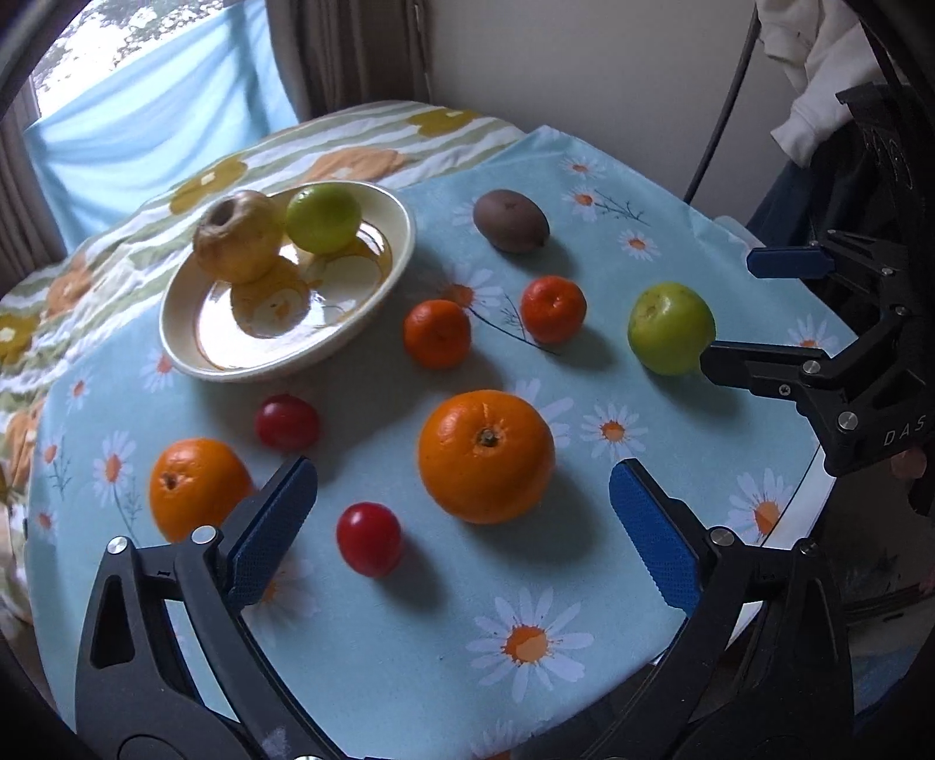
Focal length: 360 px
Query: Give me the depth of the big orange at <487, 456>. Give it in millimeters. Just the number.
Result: 128
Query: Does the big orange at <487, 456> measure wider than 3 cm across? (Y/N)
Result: Y
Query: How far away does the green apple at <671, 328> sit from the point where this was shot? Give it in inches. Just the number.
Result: 6.5
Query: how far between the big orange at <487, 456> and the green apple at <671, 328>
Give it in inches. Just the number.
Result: 4.6
